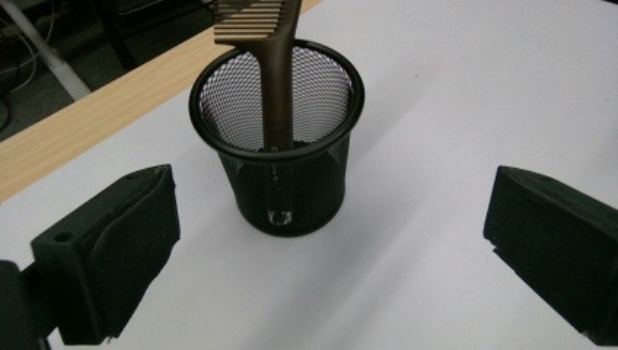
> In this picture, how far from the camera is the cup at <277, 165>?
14.9 cm
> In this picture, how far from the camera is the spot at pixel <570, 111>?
28.1 cm
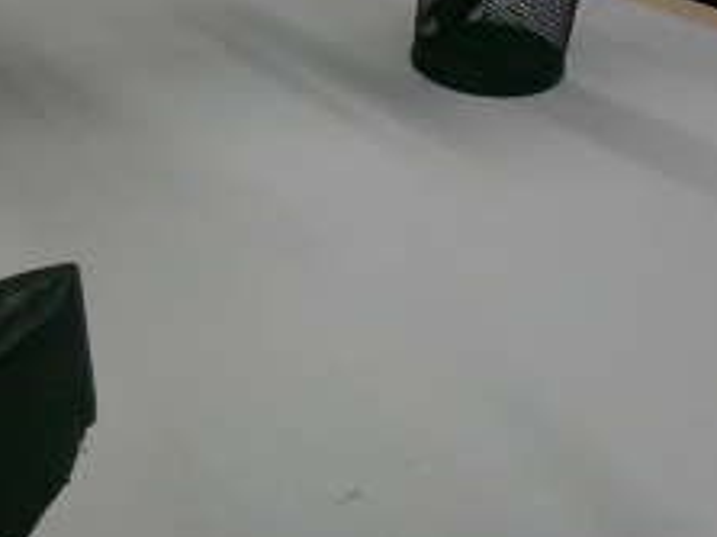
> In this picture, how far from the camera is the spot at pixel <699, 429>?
19.7 cm
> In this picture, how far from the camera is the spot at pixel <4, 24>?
40.1 cm
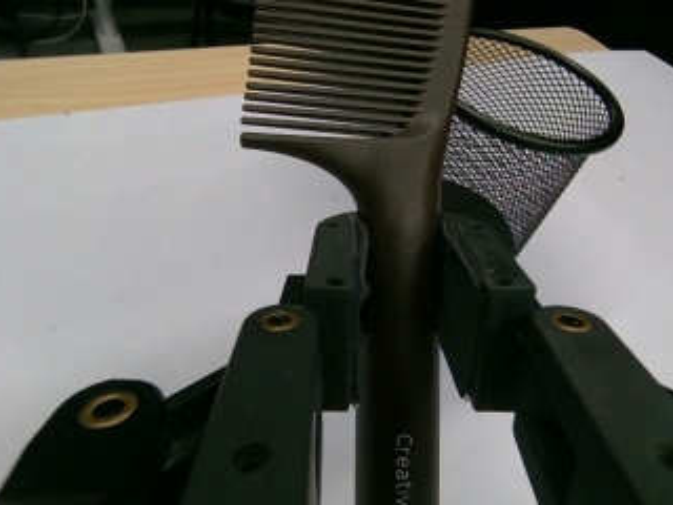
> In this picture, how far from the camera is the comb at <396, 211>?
9.5 cm
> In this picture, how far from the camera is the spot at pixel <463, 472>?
17.5 cm
